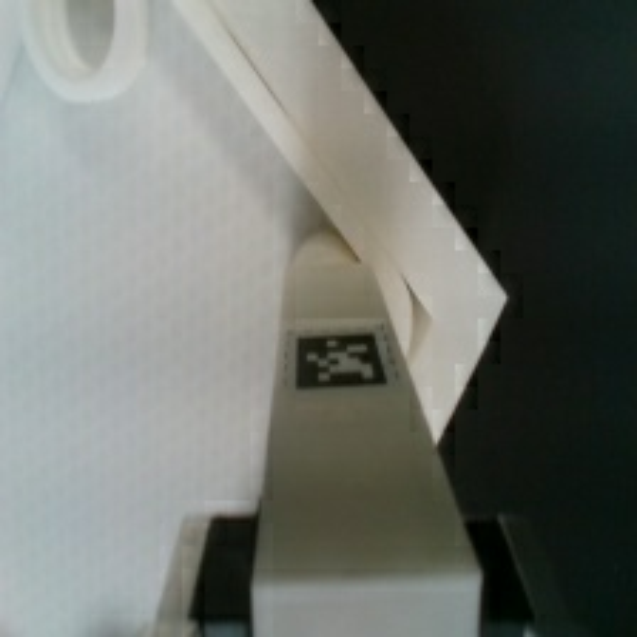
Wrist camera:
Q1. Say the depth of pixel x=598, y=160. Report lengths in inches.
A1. 7.4 inches

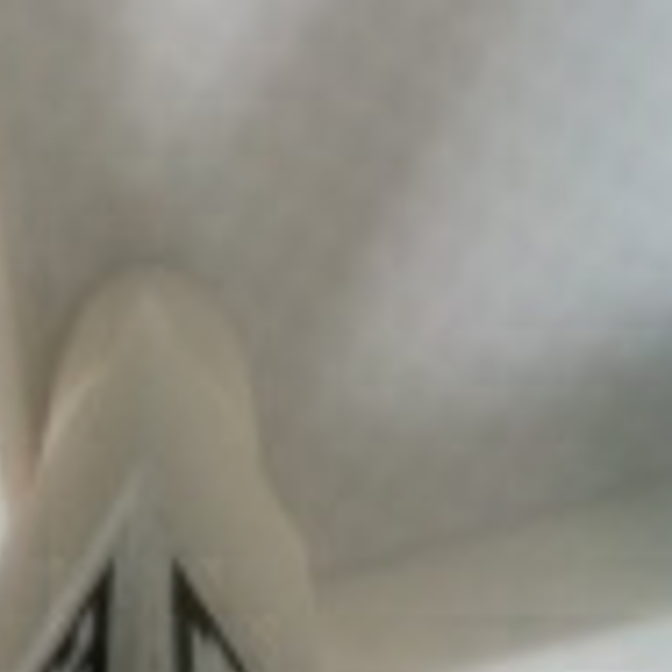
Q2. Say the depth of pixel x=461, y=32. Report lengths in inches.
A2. 7.0 inches

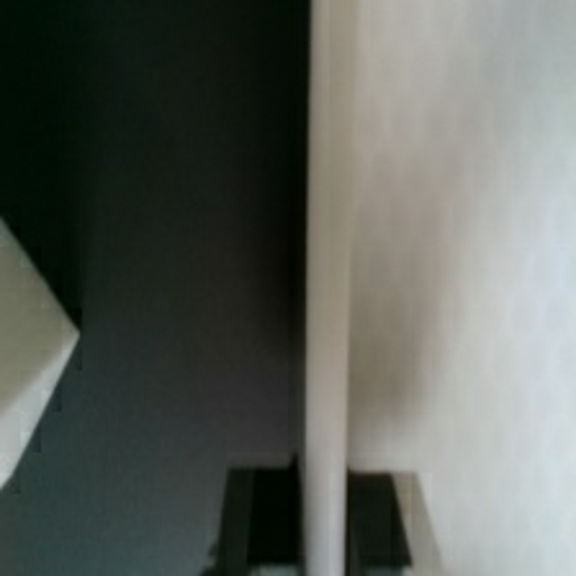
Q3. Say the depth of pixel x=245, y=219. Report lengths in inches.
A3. 3.7 inches

